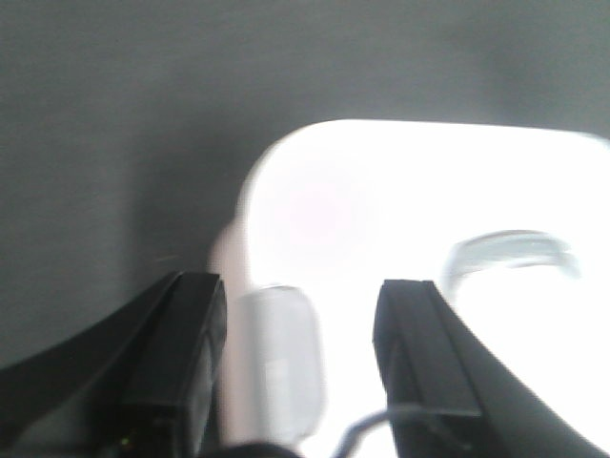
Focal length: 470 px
The camera depth at point 141,385 is 0.078 m.
The camera depth at point 296,22 is 0.436 m.
The camera depth at point 325,241 is 0.228 m.
The camera depth at point 208,432 is 0.311 m.
